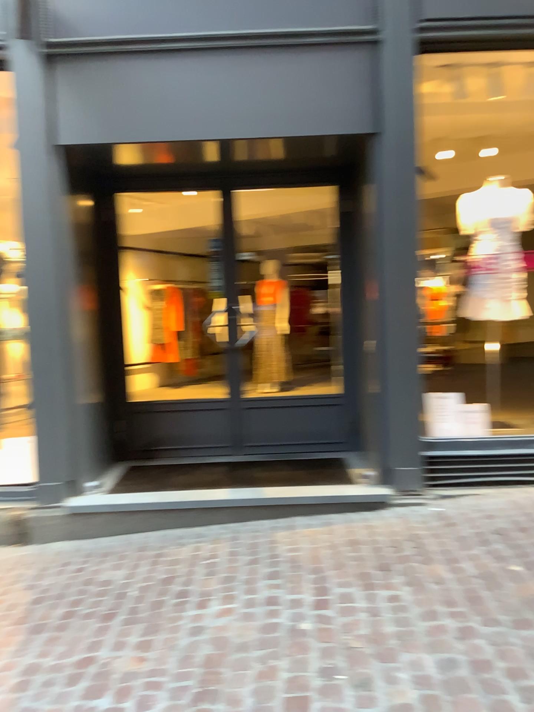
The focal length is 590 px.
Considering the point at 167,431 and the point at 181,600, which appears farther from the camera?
the point at 167,431

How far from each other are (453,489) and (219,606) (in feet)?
5.86

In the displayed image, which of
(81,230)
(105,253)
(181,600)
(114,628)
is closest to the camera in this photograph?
(114,628)

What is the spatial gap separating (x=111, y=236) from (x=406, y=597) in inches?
133

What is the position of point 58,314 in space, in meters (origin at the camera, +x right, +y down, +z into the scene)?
(-1.30, -0.21, 3.70)

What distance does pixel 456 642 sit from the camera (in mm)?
2207

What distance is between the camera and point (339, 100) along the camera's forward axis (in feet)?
11.9

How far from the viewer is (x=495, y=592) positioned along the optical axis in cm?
252

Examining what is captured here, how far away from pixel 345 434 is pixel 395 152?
222 centimetres

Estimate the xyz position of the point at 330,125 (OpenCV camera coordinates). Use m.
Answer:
(0.40, -1.38, 3.65)

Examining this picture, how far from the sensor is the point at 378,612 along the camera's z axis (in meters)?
2.47

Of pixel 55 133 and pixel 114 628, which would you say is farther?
pixel 55 133

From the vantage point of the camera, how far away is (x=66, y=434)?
3783 millimetres

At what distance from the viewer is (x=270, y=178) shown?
4465mm

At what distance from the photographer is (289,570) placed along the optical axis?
2.96m

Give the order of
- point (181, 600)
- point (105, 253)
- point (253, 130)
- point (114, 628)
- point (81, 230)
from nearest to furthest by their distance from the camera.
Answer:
point (114, 628) → point (181, 600) → point (253, 130) → point (81, 230) → point (105, 253)

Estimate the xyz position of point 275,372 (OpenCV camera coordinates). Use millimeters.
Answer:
(76, 197, 4738)

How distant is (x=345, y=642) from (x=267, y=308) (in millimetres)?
2800

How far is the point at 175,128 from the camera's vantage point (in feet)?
12.0

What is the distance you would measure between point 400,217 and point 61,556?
2868mm

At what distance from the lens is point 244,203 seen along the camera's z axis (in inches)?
183

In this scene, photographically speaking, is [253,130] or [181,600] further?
[253,130]

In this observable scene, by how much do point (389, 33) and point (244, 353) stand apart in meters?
2.43
